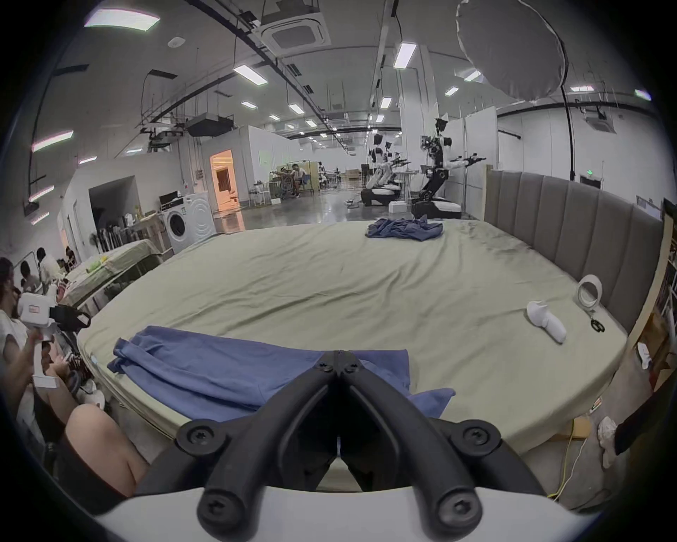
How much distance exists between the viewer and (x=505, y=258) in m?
0.580

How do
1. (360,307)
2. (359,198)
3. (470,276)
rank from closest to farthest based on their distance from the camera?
1. (360,307)
2. (470,276)
3. (359,198)

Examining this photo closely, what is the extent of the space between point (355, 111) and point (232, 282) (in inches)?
348.52

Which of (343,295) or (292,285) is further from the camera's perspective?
(292,285)

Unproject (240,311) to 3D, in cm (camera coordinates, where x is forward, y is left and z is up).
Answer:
(44.8, 23.9, -9.6)

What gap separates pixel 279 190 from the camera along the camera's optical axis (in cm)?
655.1

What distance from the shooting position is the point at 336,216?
11.865 ft

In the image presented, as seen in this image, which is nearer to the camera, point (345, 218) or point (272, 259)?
point (272, 259)

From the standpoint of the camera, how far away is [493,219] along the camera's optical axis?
0.952m

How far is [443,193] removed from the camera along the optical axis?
3.847 metres

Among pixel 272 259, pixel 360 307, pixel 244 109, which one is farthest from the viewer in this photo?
pixel 244 109

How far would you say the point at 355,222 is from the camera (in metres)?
1.133

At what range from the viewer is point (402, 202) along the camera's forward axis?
348.4 cm

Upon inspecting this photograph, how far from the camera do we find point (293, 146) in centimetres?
694.1

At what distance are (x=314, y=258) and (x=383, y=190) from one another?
12.551 feet

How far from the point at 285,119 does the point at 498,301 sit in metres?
8.912

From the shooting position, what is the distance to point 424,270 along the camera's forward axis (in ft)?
1.838

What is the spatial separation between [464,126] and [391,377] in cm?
394.8

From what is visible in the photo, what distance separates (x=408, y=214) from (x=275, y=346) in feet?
11.094

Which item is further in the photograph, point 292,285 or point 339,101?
point 339,101

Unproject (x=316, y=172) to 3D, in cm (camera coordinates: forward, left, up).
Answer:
(686.7, 81.2, 367.4)

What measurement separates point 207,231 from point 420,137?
6094 millimetres

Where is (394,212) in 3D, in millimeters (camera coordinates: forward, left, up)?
(3407, -996, 1049)
